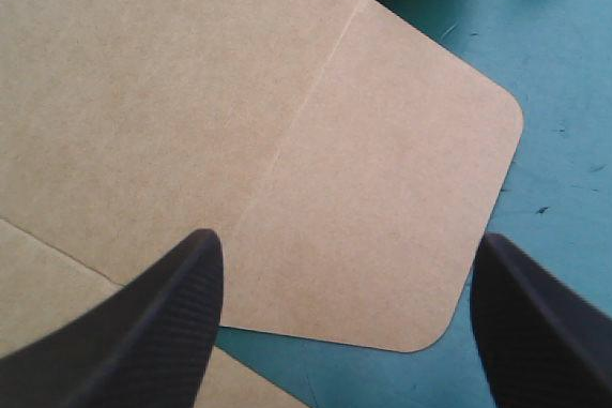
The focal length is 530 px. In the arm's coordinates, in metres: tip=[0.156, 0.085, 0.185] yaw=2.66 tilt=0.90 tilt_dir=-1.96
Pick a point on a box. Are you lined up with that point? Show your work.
Box: at (162, 58)
Spot straight below the gripper: (372, 343)
Offset right in the image ≈ -0.113 m
Offset up in the image ≈ 0.146 m
Image right, in the arm's axes = (cos(yaw), sin(yaw)) = (cos(2.66), sin(2.66)) = (-0.886, 0.463)
Image up, in the arm's axes = (-sin(yaw), cos(yaw)) = (-0.463, -0.886)
Move = offset right × image right + offset up × image up = -0.113 × (-0.886, 0.463) + 0.146 × (-0.463, -0.886) = (0.033, -0.182) m
New position = tip + move = (0.156, 0.085) + (0.033, -0.182) = (0.189, -0.097) m
Distance to move = √(0.033² + (-0.182)²) = 0.185 m
Lined up (within 0.02 m)? 0.185 ≥ 0.02, so no
